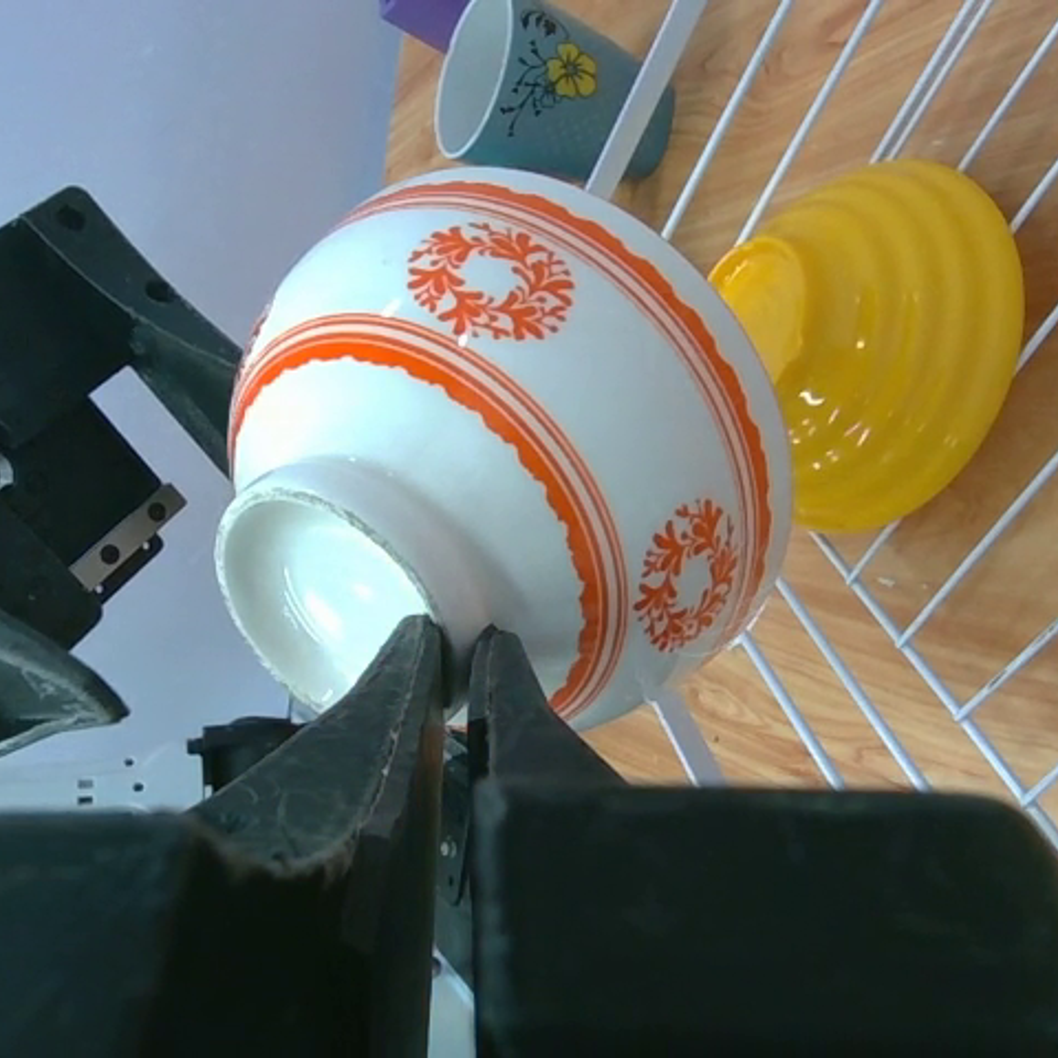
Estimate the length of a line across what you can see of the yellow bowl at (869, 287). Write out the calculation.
Real size ≈ 10.2 cm
Opposite edges: (834, 181), (943, 486)
Apparent size = √((943 - 834)² + (486 - 181)²) = 324 px
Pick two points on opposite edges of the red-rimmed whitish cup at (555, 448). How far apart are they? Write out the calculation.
Real size ≈ 9.6 cm
Opposite edges: (230, 424), (788, 466)
Apparent size = √((788 - 230)² + (466 - 424)²) = 560 px
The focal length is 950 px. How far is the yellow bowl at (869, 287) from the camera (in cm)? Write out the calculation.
Distance = focal length × real size / apparent size = 950 × 10.2 / 324 = 29.9 cm
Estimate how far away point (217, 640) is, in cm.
89.2
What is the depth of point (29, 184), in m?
0.779
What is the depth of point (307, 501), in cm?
14.0
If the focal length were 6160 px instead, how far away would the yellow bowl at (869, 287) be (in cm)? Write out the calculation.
Distance = focal length × real size / apparent size = 6160 × 10.2 / 324 = 193.9 cm
